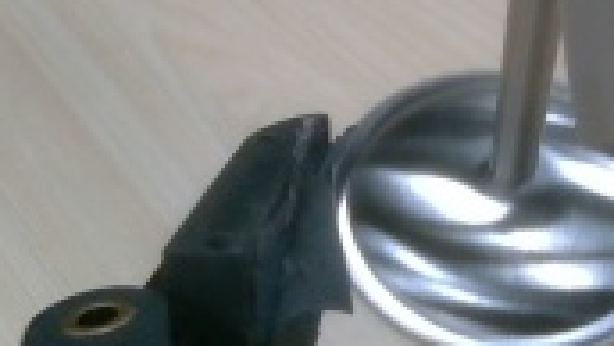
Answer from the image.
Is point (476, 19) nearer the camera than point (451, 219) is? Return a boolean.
False

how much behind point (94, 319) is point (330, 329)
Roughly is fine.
About 211 mm.

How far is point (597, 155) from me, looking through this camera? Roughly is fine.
About 312 mm.

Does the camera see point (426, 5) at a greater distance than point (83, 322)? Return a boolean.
True

